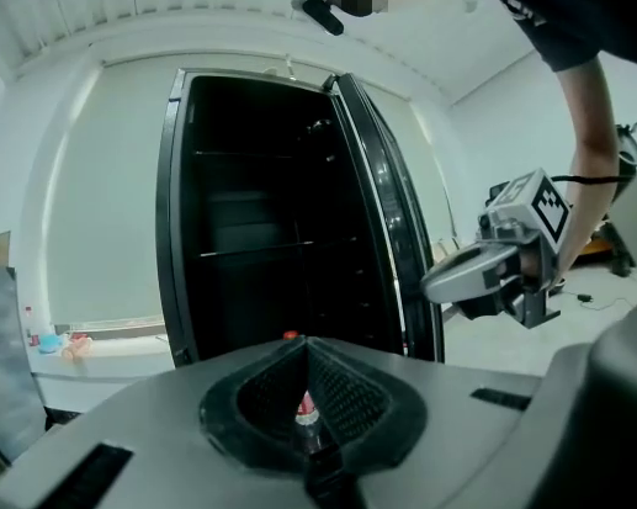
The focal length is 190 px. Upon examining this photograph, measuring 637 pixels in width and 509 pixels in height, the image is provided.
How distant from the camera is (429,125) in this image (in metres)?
2.076

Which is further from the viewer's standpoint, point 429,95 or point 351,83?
point 429,95

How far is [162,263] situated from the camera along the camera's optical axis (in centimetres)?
18.9

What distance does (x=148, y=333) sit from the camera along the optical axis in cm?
68.6

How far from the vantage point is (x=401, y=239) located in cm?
31.3

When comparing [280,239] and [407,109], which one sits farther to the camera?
[407,109]

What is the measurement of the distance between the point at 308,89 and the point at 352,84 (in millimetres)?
107

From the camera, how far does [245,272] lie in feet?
1.709

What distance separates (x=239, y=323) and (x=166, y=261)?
36.1 cm

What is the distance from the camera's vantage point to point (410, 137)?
1.919m

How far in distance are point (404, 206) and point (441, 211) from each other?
213.7cm

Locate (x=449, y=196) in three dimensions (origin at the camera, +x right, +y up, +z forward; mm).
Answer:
(1690, 719, 2079)

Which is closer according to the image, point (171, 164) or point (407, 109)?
point (171, 164)

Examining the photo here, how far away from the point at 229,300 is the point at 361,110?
58.7 centimetres

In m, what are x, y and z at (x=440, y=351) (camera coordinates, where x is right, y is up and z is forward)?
(0.222, -0.178, 0.290)

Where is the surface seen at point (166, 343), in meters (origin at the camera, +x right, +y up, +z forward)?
(-0.632, -0.389, 0.609)

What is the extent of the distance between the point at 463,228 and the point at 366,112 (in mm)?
2467

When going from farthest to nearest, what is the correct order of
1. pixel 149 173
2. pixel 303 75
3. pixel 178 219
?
pixel 303 75
pixel 149 173
pixel 178 219

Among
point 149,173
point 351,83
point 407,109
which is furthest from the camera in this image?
point 407,109

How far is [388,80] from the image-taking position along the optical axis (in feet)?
5.918

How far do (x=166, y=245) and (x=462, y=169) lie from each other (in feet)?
9.942

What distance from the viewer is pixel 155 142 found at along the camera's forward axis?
79.1 cm

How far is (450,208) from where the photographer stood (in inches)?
81.86
